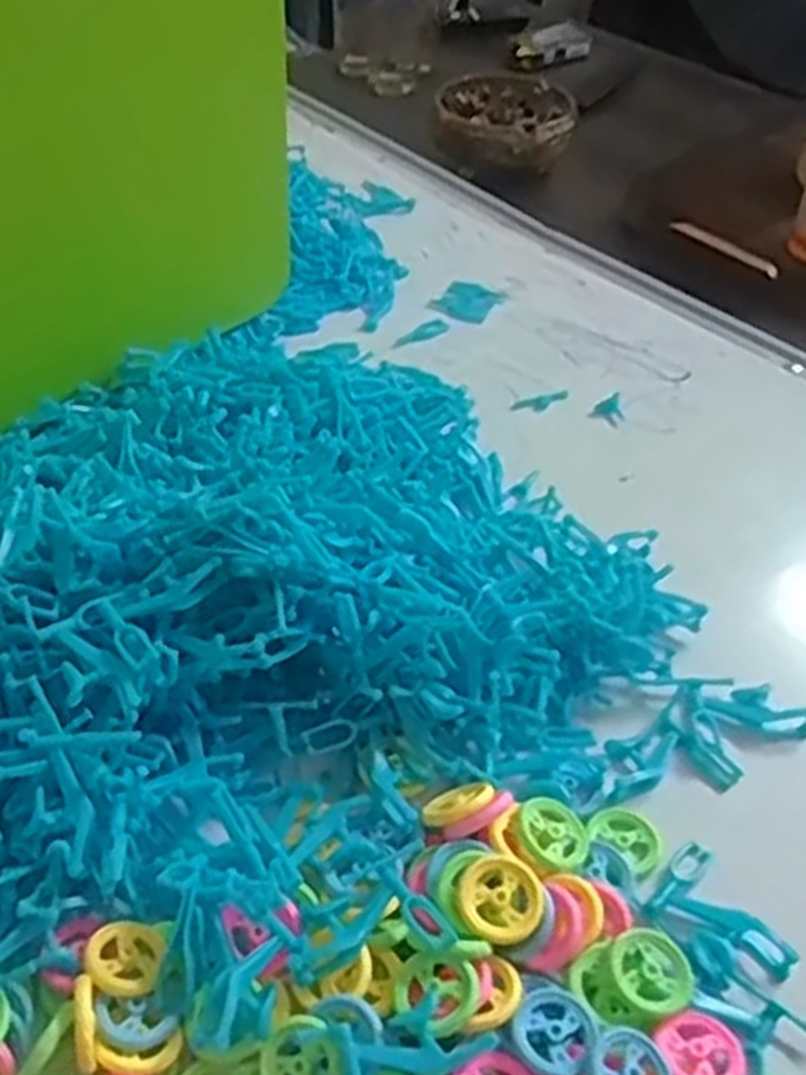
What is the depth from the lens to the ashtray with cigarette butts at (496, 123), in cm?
106.6
